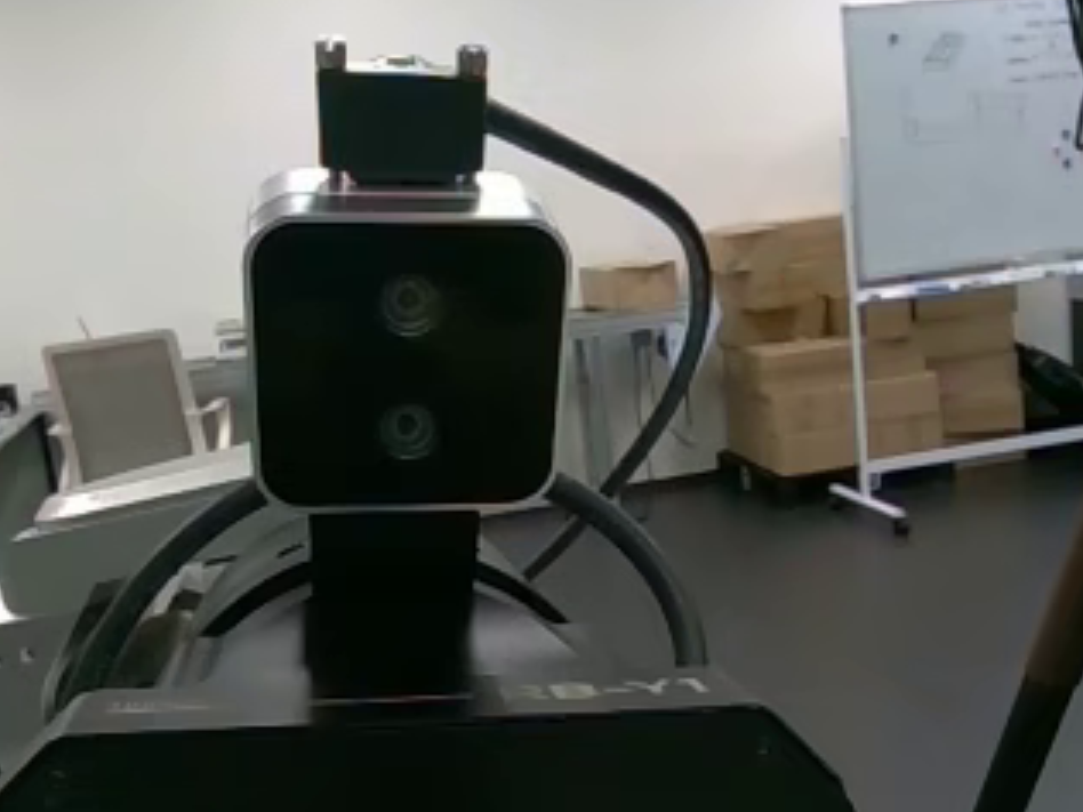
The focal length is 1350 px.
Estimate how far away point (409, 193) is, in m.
0.178
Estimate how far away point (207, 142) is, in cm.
469.1
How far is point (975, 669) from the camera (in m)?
3.208
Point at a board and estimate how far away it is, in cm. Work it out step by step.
Position in the image: (975, 125)
Edges: (851, 145), (1073, 123)
Apparent span = sqrt((1073 - 851)**2 + (145 - 123)**2) = 223 px
Real span ~ 73.8 cm
Depth = focal length * real span / apparent span = 1350 * 73.8 / 223 = 446.8 cm
